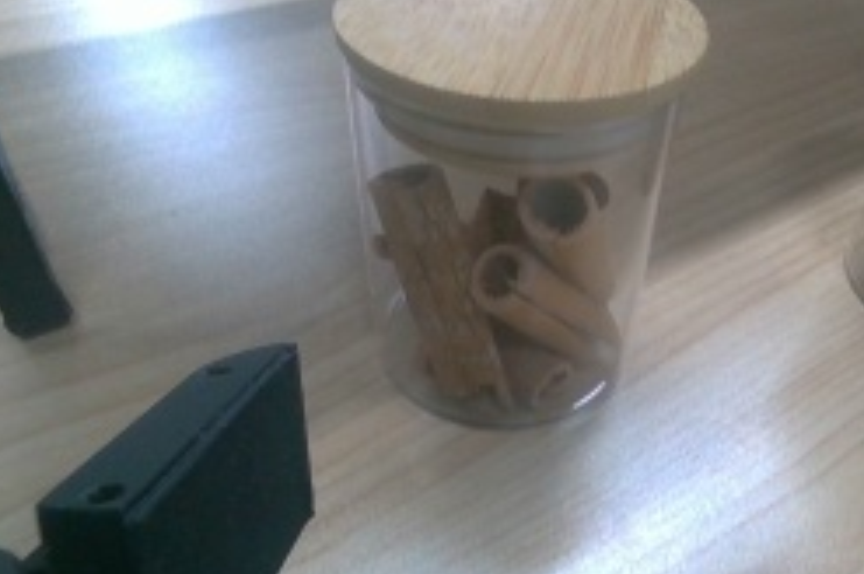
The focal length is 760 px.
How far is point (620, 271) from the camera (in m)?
0.159
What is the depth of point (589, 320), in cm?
16.1
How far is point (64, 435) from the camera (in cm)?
16.9
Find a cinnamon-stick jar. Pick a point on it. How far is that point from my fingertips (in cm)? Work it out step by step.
Where the fingertips would meet: at (613, 387), depth ≈ 11.4 cm
Cinnamon-stick jar: at (526, 50), depth ≈ 12.6 cm
Forward = object depth − fingertip depth = 12.6 − 11.4 = 1.2 cm
Right of the fingertips ≈ -1.3 cm
Down from the fingertips ≈ -5.5 cm
Total distance = √(forward² + right² + down²) = √(1.2² + (-1.3)² + (-5.5)²) = 5.8 cm
